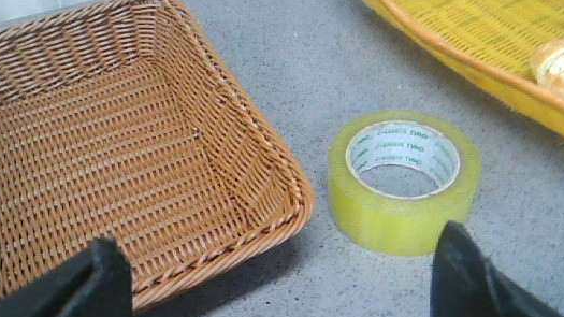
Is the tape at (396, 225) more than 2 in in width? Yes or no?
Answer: yes
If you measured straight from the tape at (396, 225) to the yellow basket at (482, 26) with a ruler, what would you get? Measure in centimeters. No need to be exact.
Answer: ~31 cm
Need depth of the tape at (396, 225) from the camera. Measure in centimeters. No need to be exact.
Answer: ~36 cm
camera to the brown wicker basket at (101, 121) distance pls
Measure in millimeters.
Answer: ~480 mm
